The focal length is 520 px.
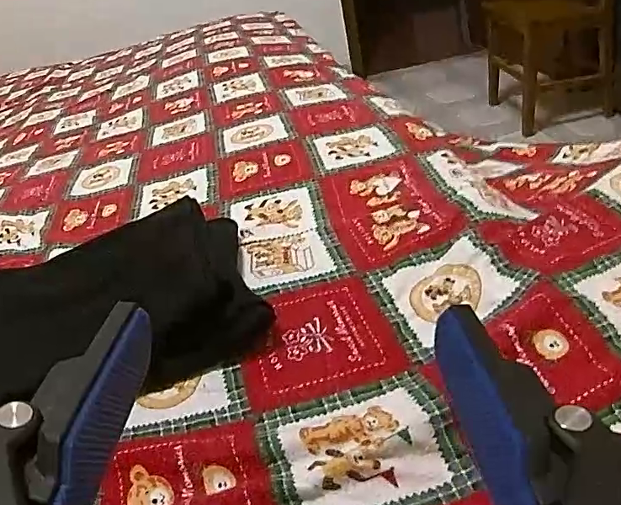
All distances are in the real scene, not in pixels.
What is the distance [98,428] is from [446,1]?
4347mm

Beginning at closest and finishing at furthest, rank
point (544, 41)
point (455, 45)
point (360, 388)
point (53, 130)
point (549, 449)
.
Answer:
point (549, 449), point (360, 388), point (53, 130), point (544, 41), point (455, 45)

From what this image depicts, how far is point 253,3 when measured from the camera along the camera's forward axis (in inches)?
82.82

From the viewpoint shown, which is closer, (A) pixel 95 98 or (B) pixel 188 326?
(B) pixel 188 326

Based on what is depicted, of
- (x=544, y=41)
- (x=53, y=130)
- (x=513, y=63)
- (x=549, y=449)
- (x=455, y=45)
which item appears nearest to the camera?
(x=549, y=449)

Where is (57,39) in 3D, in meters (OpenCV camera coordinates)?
(-1.106, -0.899, 1.920)

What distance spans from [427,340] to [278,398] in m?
0.09

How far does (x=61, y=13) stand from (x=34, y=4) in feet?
0.46

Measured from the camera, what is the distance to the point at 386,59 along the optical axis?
2669 millimetres

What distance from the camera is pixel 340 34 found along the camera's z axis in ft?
7.52

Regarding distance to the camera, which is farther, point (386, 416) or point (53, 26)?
point (53, 26)

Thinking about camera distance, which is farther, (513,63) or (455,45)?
(455,45)

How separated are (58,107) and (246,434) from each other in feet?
2.90

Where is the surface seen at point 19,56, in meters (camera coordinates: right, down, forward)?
(-1.286, -0.824, 1.902)

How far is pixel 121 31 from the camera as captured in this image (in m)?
1.99

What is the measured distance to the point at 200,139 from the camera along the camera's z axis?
61.7 cm

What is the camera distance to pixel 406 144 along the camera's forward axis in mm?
511

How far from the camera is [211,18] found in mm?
2078

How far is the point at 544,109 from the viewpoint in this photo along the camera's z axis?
1.82m

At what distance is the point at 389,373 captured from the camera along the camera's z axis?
28.7 centimetres

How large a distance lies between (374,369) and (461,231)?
0.14 m

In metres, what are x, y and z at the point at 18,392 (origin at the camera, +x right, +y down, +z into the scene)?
(-0.179, 0.094, 0.279)

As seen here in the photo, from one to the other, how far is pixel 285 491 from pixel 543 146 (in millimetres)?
515
